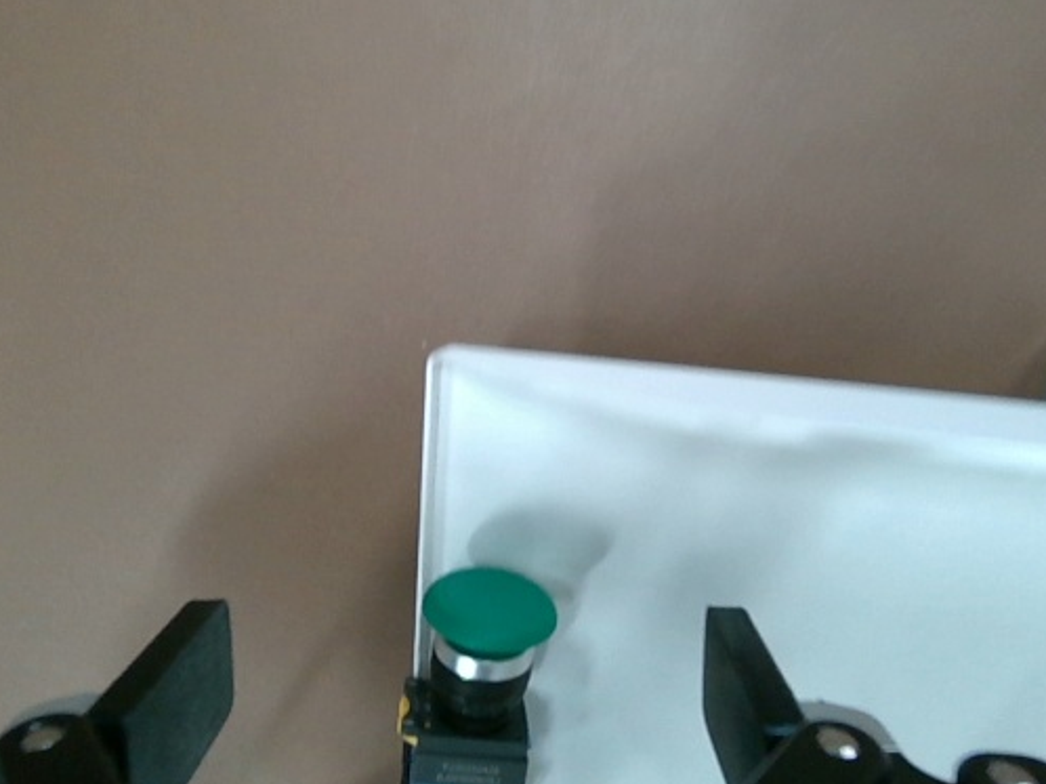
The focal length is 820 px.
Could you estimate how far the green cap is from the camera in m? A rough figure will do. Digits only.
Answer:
0.26
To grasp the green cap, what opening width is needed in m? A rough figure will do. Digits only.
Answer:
0.04
